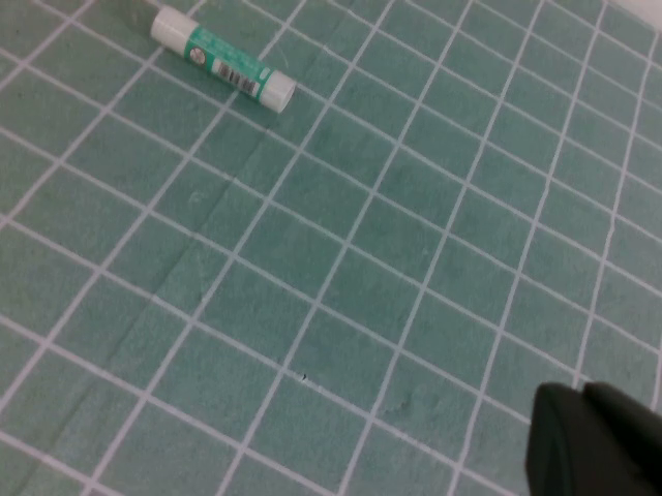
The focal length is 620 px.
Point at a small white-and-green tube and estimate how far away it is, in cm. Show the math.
Position in the image: (176, 30)
Endpoints: (154, 18), (289, 99)
Apparent span = √((289 − 154)² + (99 − 18)²) = 157 px
Physical span ≈ 8.2 cm
Distance = focal length × physical span / apparent span = 620 × 8.2 / 157 = 32.4 cm
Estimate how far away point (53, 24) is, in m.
0.327
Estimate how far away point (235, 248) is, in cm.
30.5
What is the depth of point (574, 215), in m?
0.381
